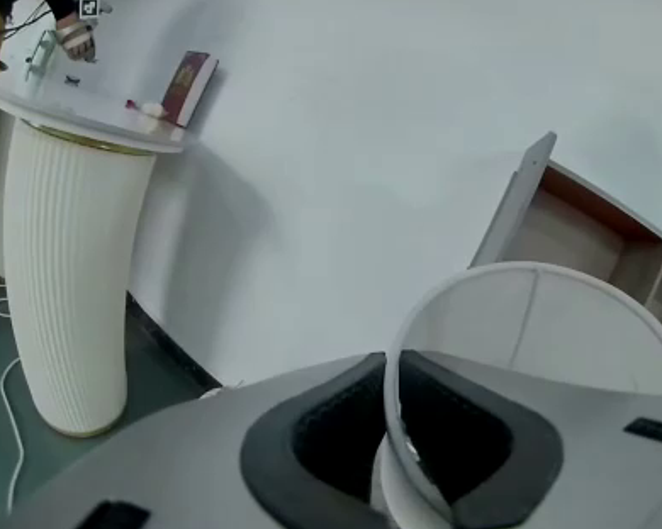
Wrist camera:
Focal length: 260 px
* **distance camera to the point at (440, 197) (cm):** 49.3
* **sensor-to-point at (391, 278) distance (cm):** 55.9
* **the point at (386, 99) range from camera (cm):** 50.1
* **farther object (the point at (360, 72) | the point at (450, 83)):** point at (360, 72)
